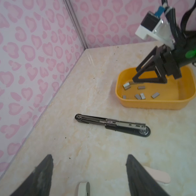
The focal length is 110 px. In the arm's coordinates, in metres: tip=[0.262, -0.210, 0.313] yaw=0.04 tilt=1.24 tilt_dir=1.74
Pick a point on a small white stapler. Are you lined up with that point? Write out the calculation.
Small white stapler: at (83, 188)
Going straight down, the gripper lands at: (125, 191)
Offset right in the picture ≈ -0.114 m
Offset up in the picture ≈ 0.010 m
Picture right, in the arm's axes = (cos(yaw), sin(yaw)) = (cos(0.04), sin(0.04)) = (0.999, 0.040)
Picture up, in the arm's axes = (-sin(yaw), cos(yaw)) = (-0.040, 0.999)
Move = offset right × picture right + offset up × picture up = -0.114 × (0.999, 0.040) + 0.010 × (-0.040, 0.999) = (-0.114, 0.005) m
New position = tip + move = (0.262, -0.210) + (-0.114, 0.005) = (0.148, -0.205) m
Distance to move = √((-0.114)² + 0.005²) = 0.114 m
Lined up (within 0.02 m)? 0.114 ≥ 0.02, so no
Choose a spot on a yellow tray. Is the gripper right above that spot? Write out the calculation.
Yellow tray: at (156, 105)
Going straight down, the gripper lands at: (125, 191)
Offset right in the picture ≈ 0.156 m
Offset up in the picture ≈ 0.205 m
Picture right, in the arm's axes = (cos(yaw), sin(yaw)) = (cos(0.04), sin(0.04)) = (0.999, 0.040)
Picture up, in the arm's axes = (-sin(yaw), cos(yaw)) = (-0.040, 0.999)
Move = offset right × picture right + offset up × picture up = 0.156 × (0.999, 0.040) + 0.205 × (-0.040, 0.999) = (0.148, 0.211) m
New position = tip + move = (0.262, -0.210) + (0.148, 0.211) = (0.410, 0.001) m
Distance to move = √(0.148² + 0.211²) = 0.258 m
Lined up (within 0.02 m)? 0.258 ≥ 0.02, so no
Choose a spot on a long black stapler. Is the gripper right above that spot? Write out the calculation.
Long black stapler: at (112, 122)
Going straight down, the gripper lands at: (125, 191)
Offset right in the picture ≈ 0.000 m
Offset up in the picture ≈ 0.183 m
Picture right, in the arm's axes = (cos(yaw), sin(yaw)) = (cos(0.04), sin(0.04)) = (0.999, 0.040)
Picture up, in the arm's axes = (-sin(yaw), cos(yaw)) = (-0.040, 0.999)
Move = offset right × picture right + offset up × picture up = 0.000 × (0.999, 0.040) + 0.183 × (-0.040, 0.999) = (-0.007, 0.183) m
New position = tip + move = (0.262, -0.210) + (-0.007, 0.183) = (0.255, -0.027) m
Distance to move = √((-0.007)² + 0.183²) = 0.183 m
Lined up (within 0.02 m)? 0.183 ≥ 0.02, so no
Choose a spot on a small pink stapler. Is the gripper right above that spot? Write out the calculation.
Small pink stapler: at (158, 174)
Going straight down, the gripper lands at: (125, 191)
Offset right in the picture ≈ 0.089 m
Offset up in the picture ≈ 0.024 m
Picture right, in the arm's axes = (cos(yaw), sin(yaw)) = (cos(0.04), sin(0.04)) = (0.999, 0.040)
Picture up, in the arm's axes = (-sin(yaw), cos(yaw)) = (-0.040, 0.999)
Move = offset right × picture right + offset up × picture up = 0.089 × (0.999, 0.040) + 0.024 × (-0.040, 0.999) = (0.088, 0.028) m
New position = tip + move = (0.262, -0.210) + (0.088, 0.028) = (0.350, -0.182) m
Distance to move = √(0.088² + 0.028²) = 0.092 m
Lined up (within 0.02 m)? 0.092 ≥ 0.02, so no
